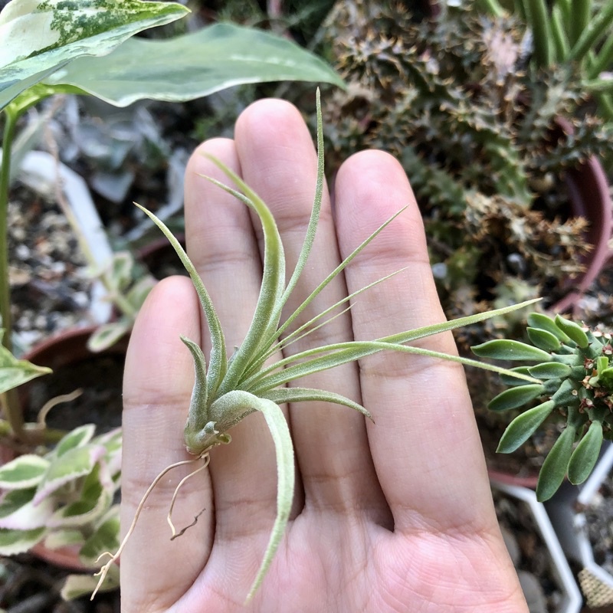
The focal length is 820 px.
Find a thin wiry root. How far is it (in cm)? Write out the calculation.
Pixel: (136, 518)
Endpoints: (90, 599), (203, 454)
Apparent span = √((203 - 90)² + (599 - 454)²) = 184 px
Actual span ≈ 3.6 cm
Depth = focal length × actual span / apparent span = 820 × 3.6 / 184 = 16.0 cm
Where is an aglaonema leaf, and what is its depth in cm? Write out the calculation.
Pixel: (193, 65)
Endpoints: (46, 81), (322, 60)
Apparent span = √((322 - 46)² + (81 - 60)²) = 277 px
Actual span ≈ 6.0 cm
Depth = focal length × actual span / apparent span = 820 × 6.0 / 277 = 17.8 cm
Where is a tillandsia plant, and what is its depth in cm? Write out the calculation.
Pixel: (262, 342)
Endpoints: (101, 575), (319, 108)
Apparent span = √((319 - 101)² + (575 - 108)²) = 515 px
Actual span ≈ 9.6 cm
Depth = focal length × actual span / apparent span = 820 × 9.6 / 515 = 15.3 cm
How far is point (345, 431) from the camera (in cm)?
17.3
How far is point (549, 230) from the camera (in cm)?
19.2
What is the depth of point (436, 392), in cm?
16.7
